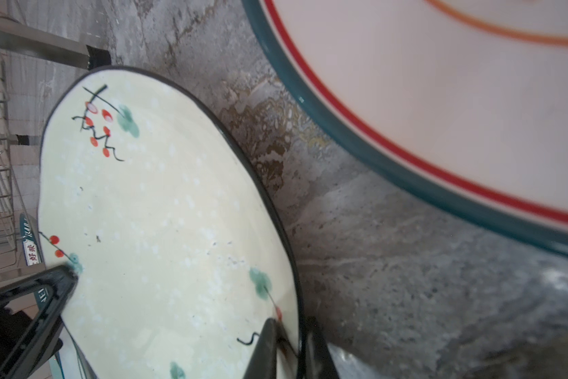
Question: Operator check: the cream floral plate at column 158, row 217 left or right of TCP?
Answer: left

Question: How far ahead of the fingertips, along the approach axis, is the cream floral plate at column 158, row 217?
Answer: approximately 4.7 cm

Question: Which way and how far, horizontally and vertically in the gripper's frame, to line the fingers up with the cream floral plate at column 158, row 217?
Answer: left by 7.5 cm, then up by 2.3 cm

